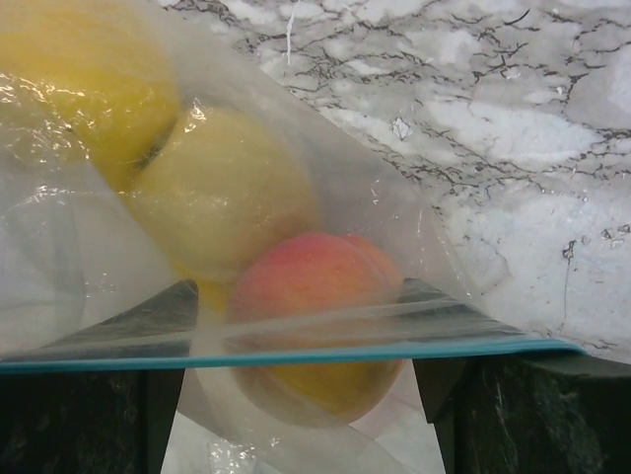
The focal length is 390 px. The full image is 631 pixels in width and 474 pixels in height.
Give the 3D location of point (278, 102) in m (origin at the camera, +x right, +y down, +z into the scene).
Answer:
(-0.021, -0.075, 0.214)

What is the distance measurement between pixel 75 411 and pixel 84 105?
0.180 metres

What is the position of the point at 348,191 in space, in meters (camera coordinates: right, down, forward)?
(0.017, -0.025, 0.207)

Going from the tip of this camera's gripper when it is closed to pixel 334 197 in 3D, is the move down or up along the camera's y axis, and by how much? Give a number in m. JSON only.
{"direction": "up", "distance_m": 0.040}

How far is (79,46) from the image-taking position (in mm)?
211

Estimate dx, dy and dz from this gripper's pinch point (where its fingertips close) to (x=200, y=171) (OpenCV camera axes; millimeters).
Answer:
(-52, -52, 48)

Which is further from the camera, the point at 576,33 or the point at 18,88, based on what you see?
the point at 18,88

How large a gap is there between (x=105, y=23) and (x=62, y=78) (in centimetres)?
4.6

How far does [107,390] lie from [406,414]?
0.171 metres

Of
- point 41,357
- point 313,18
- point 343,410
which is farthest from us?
point 313,18

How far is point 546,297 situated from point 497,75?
0.109 m

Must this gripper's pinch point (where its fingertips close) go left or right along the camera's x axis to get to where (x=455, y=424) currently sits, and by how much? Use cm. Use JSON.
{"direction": "right", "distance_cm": 4.1}

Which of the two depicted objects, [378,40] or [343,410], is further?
[378,40]

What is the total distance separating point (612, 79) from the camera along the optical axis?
17.0 centimetres

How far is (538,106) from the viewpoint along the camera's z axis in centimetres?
17.9

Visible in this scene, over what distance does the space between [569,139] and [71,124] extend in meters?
0.248

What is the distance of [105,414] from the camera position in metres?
0.082

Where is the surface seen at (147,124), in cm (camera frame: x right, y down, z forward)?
(-8.8, -5.9, 20.1)

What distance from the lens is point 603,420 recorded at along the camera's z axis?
0.169 ft

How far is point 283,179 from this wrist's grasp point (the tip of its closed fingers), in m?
0.076

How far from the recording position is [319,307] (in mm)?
130

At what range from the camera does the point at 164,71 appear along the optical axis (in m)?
0.216

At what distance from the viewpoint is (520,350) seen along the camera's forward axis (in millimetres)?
77

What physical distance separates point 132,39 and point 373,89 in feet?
0.465

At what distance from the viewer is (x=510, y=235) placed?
0.617 feet

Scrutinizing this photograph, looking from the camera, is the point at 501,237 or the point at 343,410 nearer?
the point at 343,410

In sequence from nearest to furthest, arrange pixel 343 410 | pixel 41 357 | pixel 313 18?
pixel 41 357 < pixel 343 410 < pixel 313 18
